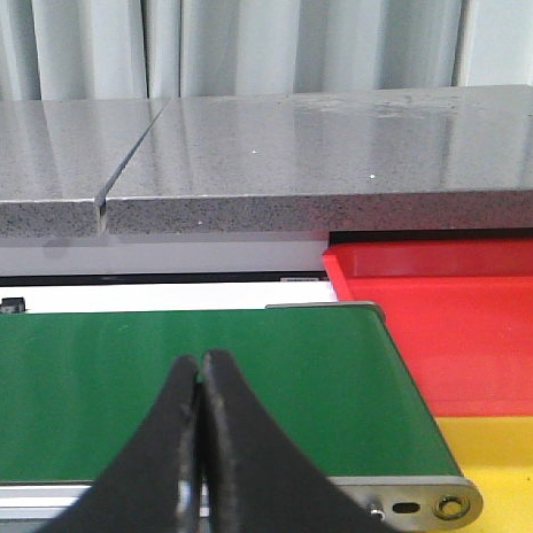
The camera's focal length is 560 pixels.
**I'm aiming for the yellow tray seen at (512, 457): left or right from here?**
Right.

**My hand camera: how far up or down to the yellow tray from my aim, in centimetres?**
16.6 centimeters down.

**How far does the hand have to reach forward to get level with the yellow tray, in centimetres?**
17.5 centimeters.

